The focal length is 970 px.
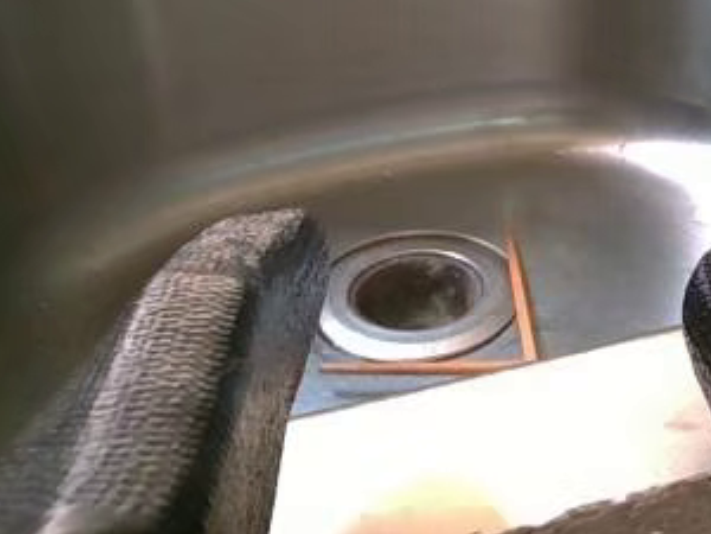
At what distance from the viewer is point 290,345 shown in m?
0.093

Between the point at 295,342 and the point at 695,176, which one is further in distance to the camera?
the point at 695,176

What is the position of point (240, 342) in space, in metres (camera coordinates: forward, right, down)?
(0.074, -0.009, 0.006)

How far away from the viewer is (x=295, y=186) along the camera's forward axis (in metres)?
0.561

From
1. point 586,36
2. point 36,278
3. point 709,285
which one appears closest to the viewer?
point 709,285

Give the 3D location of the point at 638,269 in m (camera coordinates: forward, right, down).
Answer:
(0.482, 0.144, 0.001)

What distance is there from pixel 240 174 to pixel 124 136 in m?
0.071

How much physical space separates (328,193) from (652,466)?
1.551 feet

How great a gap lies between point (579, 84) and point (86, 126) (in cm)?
27.5

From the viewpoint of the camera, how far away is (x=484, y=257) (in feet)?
1.670

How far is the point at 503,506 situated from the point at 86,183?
1.459ft

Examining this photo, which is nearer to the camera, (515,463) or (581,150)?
(515,463)

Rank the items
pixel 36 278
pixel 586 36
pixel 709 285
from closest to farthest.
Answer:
pixel 709 285 → pixel 36 278 → pixel 586 36

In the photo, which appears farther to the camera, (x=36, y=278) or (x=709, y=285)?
(x=36, y=278)

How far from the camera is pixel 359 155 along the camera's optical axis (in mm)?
572

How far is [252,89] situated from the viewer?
1.805ft

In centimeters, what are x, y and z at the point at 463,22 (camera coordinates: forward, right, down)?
(54.9, 6.2, -14.3)

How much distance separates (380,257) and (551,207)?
0.100m

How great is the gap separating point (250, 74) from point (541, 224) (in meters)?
0.185

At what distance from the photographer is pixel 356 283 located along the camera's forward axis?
0.510 metres

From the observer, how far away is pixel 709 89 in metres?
0.497

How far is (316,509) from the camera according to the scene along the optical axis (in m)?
0.096

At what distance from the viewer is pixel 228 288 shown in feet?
0.261
